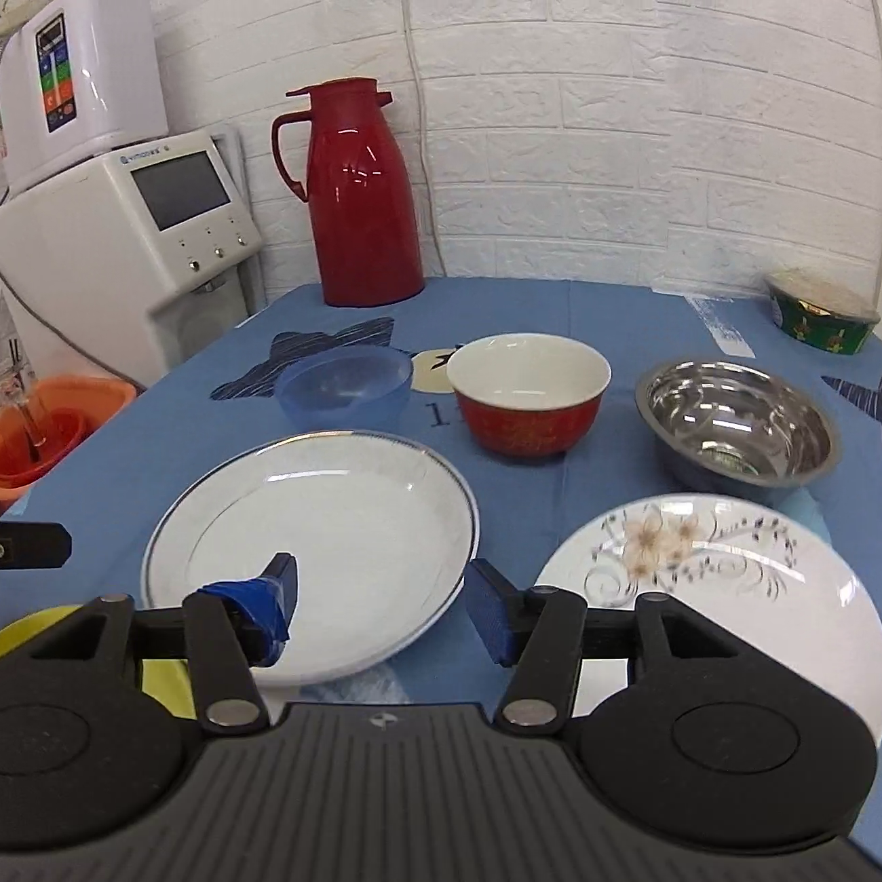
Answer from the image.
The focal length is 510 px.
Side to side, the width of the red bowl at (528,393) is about 8.5 centimeters.
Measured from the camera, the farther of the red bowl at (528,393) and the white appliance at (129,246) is the white appliance.
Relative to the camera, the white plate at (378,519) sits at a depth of 27.5 centimeters.
